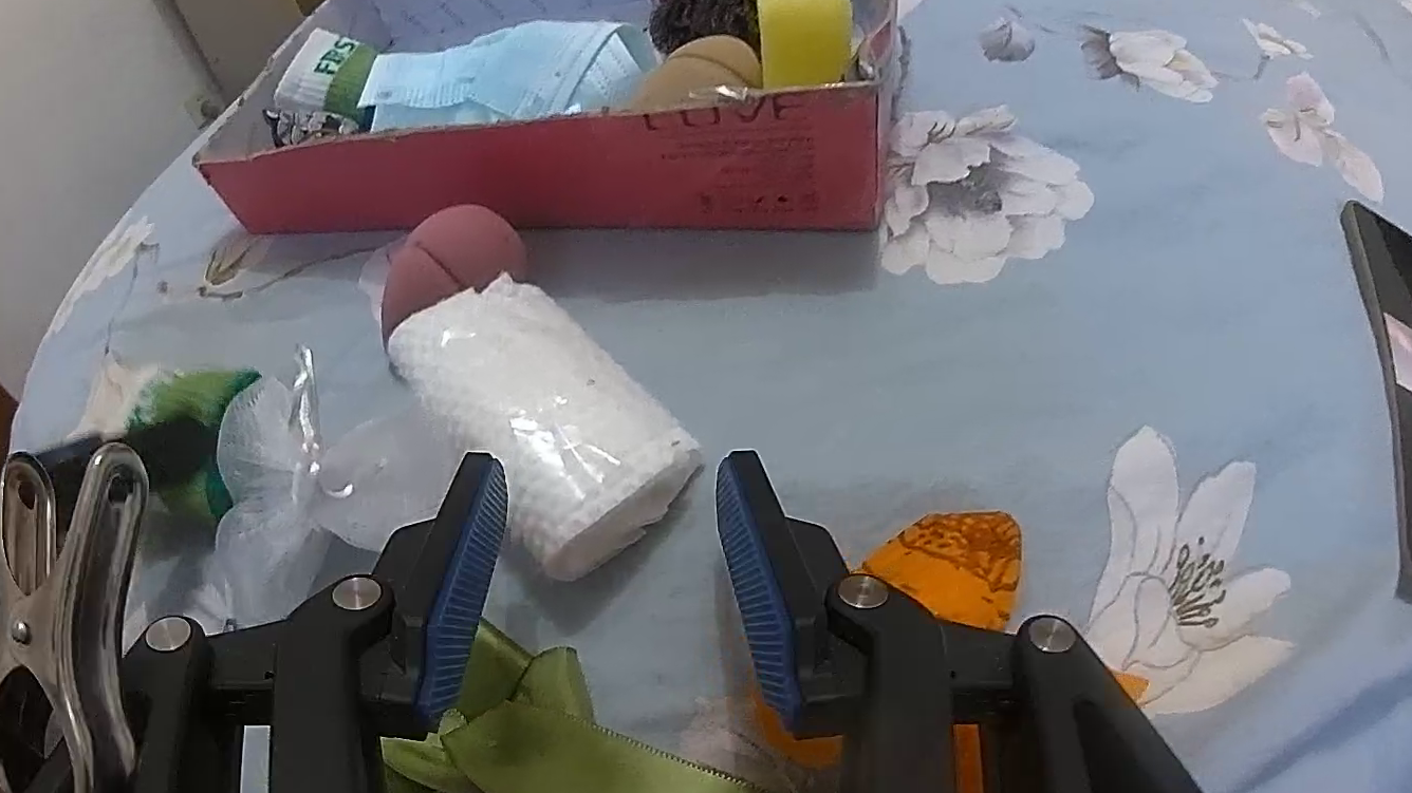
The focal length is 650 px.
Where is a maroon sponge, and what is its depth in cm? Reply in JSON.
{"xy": [464, 244], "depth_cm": 18.0}
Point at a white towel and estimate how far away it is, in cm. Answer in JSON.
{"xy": [517, 382], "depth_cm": 15.2}
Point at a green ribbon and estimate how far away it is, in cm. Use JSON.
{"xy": [522, 744], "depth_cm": 10.7}
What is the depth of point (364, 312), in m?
0.22
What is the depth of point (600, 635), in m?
0.13
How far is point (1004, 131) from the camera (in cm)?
18.8
